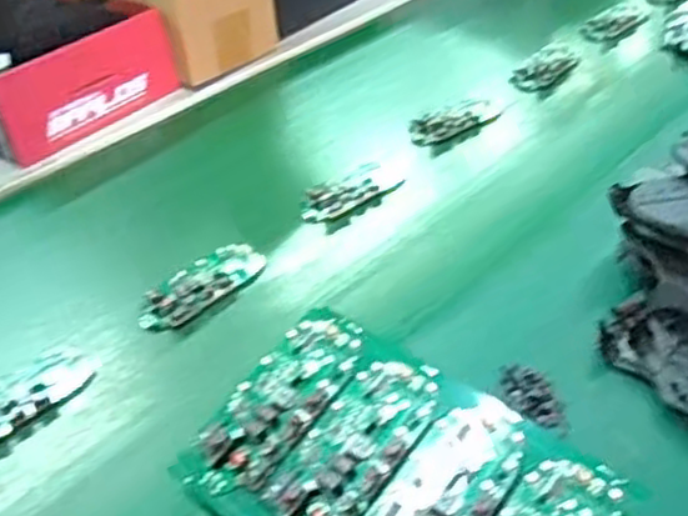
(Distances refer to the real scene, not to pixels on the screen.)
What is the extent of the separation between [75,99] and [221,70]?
16.2 cm

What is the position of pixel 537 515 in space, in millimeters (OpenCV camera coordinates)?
(82, 109, 357)

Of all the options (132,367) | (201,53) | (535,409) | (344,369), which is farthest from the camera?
(201,53)

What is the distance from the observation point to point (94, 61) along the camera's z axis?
2.701 ft

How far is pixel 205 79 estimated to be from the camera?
0.894 metres

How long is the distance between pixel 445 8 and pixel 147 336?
27.87 inches

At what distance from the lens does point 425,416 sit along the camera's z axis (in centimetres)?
39.8

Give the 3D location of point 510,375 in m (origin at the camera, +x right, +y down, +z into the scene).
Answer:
(0.106, 0.074, 0.532)

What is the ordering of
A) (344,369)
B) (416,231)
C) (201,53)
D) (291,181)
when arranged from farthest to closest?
(291,181)
(201,53)
(416,231)
(344,369)

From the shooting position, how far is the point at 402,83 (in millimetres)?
1190

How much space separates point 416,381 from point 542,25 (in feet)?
2.749

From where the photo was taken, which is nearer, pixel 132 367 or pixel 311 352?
pixel 311 352

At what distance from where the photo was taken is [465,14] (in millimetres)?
1134

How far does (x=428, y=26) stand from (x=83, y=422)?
79.4cm

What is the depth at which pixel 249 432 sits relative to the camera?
0.411 m

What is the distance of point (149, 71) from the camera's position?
86.7cm

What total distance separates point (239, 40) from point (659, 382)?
595 millimetres

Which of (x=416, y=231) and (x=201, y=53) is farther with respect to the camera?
(x=201, y=53)

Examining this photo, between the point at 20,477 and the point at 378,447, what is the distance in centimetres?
25.4

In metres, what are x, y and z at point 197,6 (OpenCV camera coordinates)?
(-0.146, -0.252, 0.849)

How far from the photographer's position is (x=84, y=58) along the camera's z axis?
0.816 meters

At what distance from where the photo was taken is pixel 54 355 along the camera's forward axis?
0.601 meters

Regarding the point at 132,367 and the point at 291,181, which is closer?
the point at 132,367
